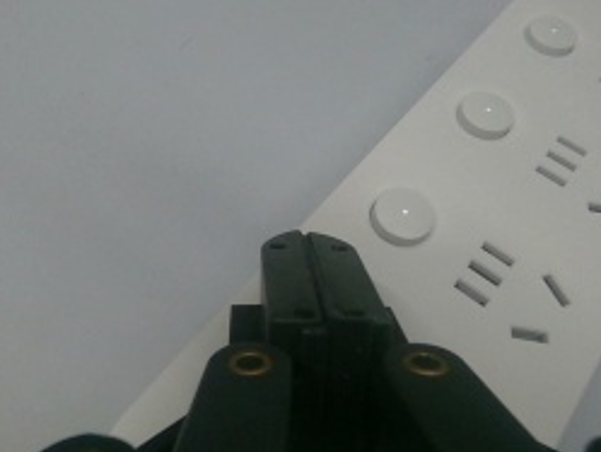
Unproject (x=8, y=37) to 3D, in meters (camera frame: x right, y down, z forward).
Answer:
(-0.108, -0.070, 0.185)

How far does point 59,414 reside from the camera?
0.12 meters

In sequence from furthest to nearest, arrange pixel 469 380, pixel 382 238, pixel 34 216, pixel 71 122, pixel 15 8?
1. pixel 15 8
2. pixel 71 122
3. pixel 34 216
4. pixel 382 238
5. pixel 469 380

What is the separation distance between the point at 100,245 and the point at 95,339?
29 millimetres

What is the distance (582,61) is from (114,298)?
155mm

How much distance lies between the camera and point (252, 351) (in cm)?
7.4

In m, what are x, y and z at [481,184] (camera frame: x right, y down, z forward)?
(0.046, -0.010, 0.140)

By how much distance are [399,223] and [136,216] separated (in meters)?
0.08

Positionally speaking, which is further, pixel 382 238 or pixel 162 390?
pixel 382 238

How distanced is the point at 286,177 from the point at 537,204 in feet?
0.24

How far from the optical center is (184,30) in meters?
0.20

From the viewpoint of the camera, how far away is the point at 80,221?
151 millimetres

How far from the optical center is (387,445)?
0.236 ft

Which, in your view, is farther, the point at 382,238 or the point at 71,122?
the point at 71,122

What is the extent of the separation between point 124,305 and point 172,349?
0.061 feet

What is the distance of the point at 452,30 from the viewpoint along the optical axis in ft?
0.72

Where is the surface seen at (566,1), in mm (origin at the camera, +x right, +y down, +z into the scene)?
(86, -73, 184)

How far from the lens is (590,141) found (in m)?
0.15

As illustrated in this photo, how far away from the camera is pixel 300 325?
77 millimetres

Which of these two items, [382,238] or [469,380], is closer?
[469,380]

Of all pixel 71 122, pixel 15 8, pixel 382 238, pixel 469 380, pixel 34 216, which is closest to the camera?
pixel 469 380

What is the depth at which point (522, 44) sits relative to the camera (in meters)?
0.17

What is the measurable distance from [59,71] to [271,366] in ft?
0.51
